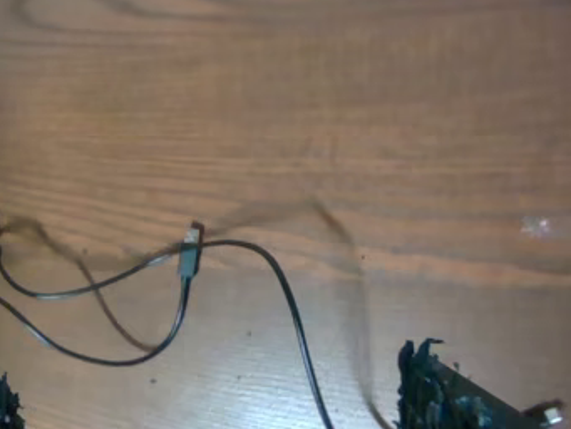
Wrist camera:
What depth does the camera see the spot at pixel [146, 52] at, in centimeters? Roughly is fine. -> Roughly 47 cm
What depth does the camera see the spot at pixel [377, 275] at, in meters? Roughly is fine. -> Roughly 0.41 m
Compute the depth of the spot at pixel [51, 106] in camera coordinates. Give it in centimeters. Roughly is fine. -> Roughly 50 cm
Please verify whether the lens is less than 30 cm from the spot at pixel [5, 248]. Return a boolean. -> False
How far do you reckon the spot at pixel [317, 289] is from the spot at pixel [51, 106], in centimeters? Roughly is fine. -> Roughly 31 cm
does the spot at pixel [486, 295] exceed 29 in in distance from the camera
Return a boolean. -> False
